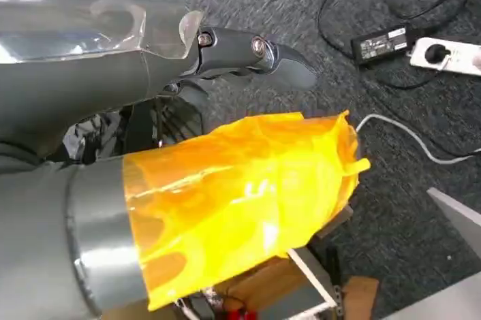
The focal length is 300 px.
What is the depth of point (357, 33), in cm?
55.2
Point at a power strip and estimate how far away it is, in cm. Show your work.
Pixel: (473, 60)
Opposite edges: (468, 74), (472, 44)
Size in pixels = √((472 - 468)² + (74 - 44)²) = 30 px
Actual size ≈ 5.1 cm
Distance from the camera = focal length · actual size / size in pixels = 300 · 5.1 / 30 = 51.0 cm
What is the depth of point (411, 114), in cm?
57.9
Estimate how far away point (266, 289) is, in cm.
68.2
